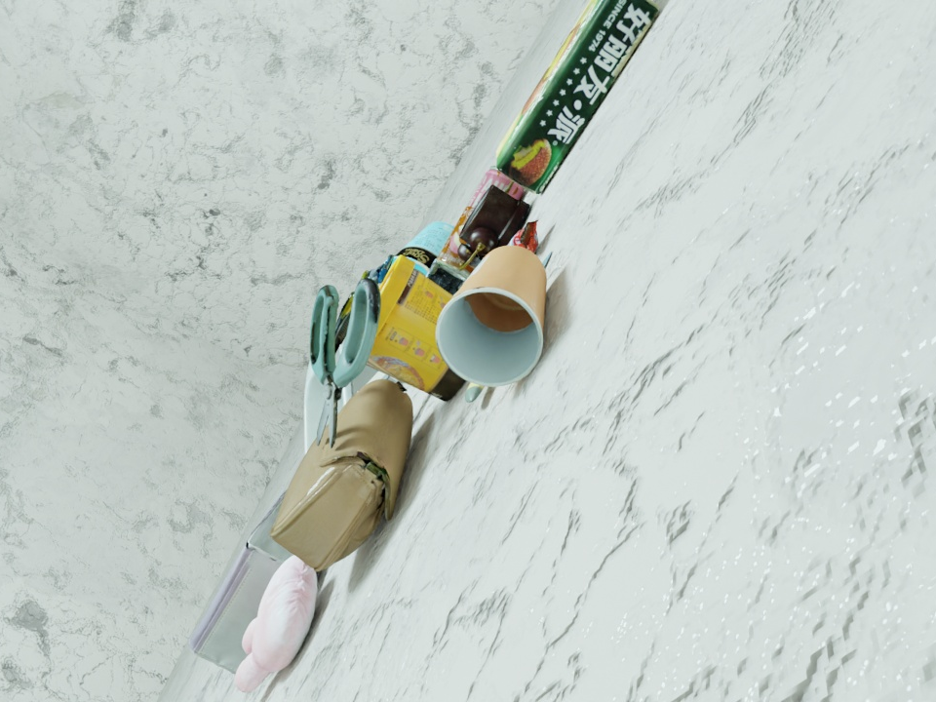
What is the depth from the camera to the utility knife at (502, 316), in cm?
77.2
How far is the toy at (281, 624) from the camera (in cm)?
95.1
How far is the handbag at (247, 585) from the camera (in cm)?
109.6
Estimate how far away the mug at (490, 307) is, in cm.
69.5
